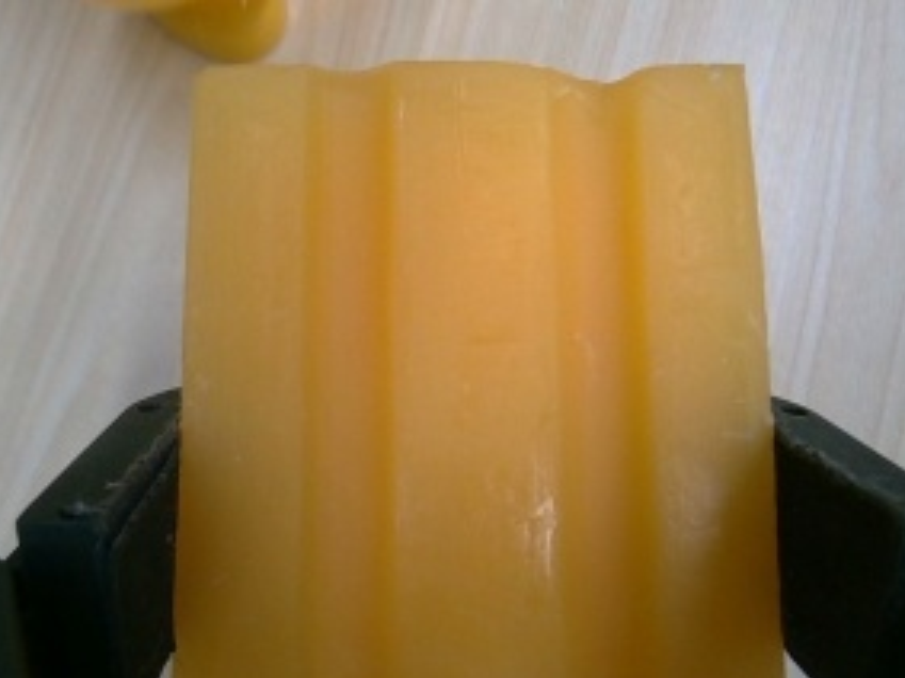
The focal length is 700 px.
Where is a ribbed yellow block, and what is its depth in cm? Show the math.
Location: (478, 583)
Edges: (183, 415), (769, 415)
Apparent size = 769 − 183 = 586 px
Physical size ≈ 6.7 cm
Distance = focal length × physical size ÷ apparent size = 700 × 6.7 ÷ 586 = 8.0 cm
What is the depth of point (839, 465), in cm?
7.3
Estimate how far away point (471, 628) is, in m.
0.075
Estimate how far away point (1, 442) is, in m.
0.175
